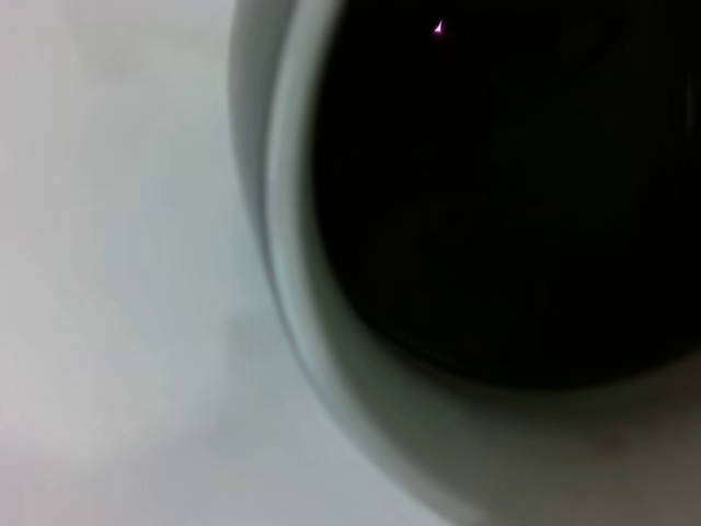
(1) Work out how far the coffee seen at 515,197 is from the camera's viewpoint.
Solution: about 169 mm
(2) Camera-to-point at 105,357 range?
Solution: about 171 mm
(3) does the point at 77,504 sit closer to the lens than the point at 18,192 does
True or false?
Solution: false
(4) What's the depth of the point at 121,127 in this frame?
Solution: about 149 mm
